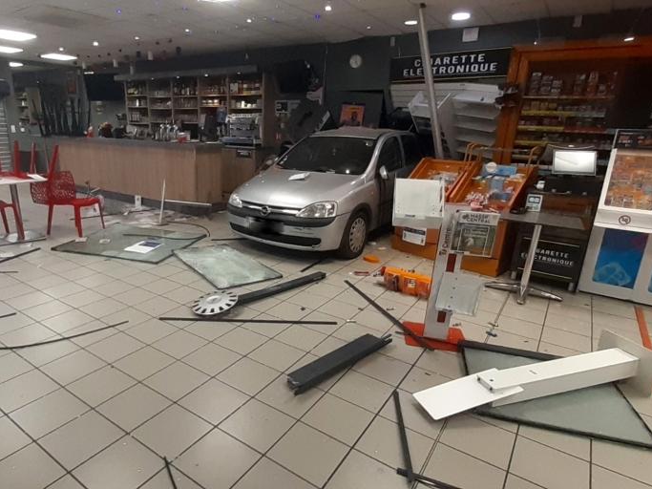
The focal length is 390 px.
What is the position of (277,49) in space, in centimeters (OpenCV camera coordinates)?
(-93, -375, 750)

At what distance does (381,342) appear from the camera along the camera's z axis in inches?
103

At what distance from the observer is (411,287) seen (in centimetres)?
347

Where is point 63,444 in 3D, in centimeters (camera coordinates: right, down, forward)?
(-118, 90, 176)

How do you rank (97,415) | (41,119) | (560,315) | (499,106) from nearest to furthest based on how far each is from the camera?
(97,415), (560,315), (499,106), (41,119)

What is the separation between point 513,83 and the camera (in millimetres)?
4632

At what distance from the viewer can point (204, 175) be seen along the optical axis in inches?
232

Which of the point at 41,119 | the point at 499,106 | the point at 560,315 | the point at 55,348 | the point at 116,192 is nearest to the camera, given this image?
the point at 55,348

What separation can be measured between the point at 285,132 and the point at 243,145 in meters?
1.06

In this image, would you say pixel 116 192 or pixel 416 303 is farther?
pixel 116 192

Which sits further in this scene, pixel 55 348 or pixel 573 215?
pixel 573 215

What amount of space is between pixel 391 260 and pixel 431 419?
100 inches

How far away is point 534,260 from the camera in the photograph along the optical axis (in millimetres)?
3711

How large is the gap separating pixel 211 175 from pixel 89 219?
184cm

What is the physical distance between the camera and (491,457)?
177cm

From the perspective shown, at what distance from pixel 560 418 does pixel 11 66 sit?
14.3 metres

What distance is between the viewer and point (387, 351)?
2594 millimetres

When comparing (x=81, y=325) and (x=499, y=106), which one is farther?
(x=499, y=106)

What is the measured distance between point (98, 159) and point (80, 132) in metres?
1.51

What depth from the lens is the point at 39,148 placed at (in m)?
9.09

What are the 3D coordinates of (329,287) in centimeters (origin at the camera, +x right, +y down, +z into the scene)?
(4, 40, 360)

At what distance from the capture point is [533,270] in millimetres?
3746

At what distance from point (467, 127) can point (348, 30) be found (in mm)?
2394
